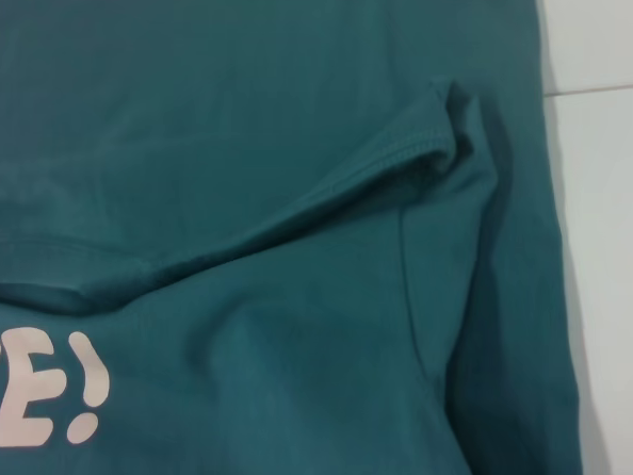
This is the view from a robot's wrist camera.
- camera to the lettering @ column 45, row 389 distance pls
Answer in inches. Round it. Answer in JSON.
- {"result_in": 11}
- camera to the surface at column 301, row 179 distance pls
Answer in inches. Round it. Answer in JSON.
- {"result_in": 12}
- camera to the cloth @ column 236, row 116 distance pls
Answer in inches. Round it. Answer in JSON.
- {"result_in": 14}
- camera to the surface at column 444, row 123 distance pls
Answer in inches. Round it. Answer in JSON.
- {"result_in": 10}
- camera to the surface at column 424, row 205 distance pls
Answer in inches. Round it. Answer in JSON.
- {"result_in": 10}
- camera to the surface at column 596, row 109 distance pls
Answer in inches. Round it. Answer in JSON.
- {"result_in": 11}
